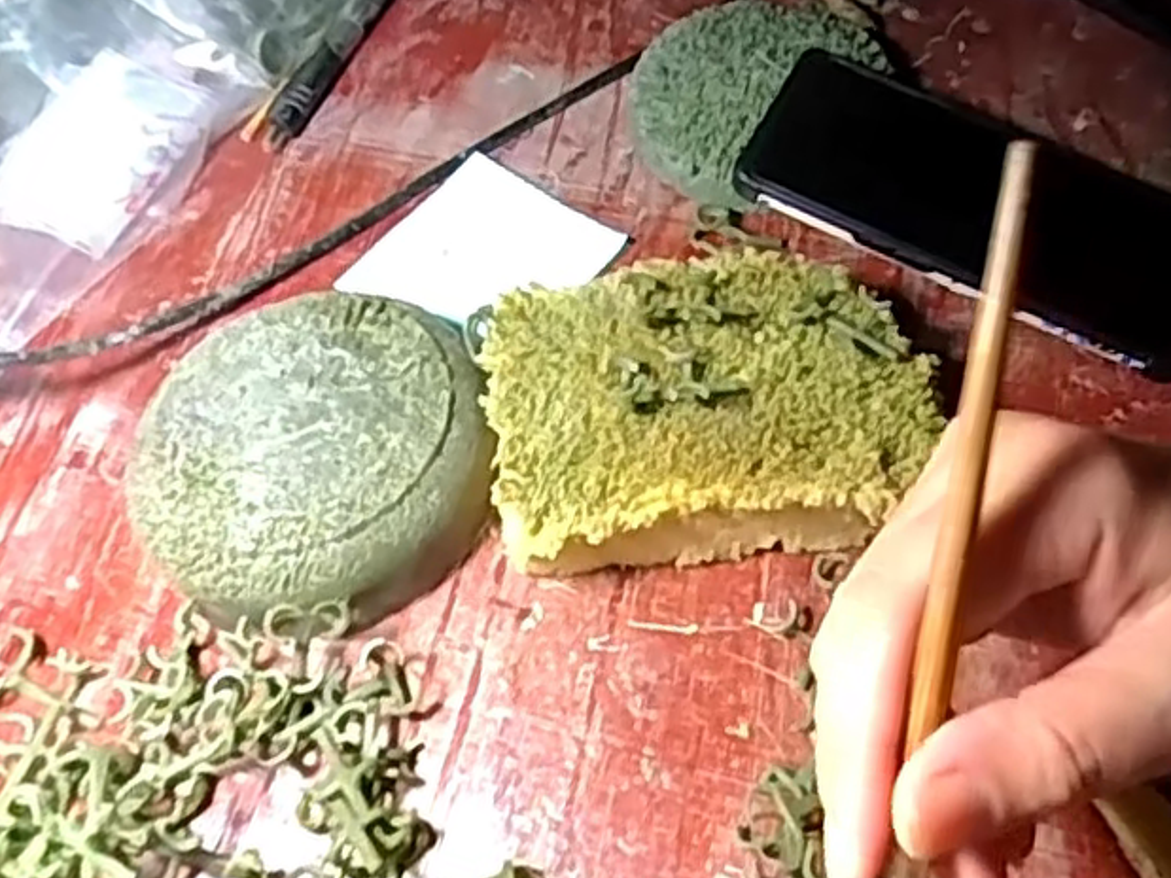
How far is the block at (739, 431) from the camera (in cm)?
33.9
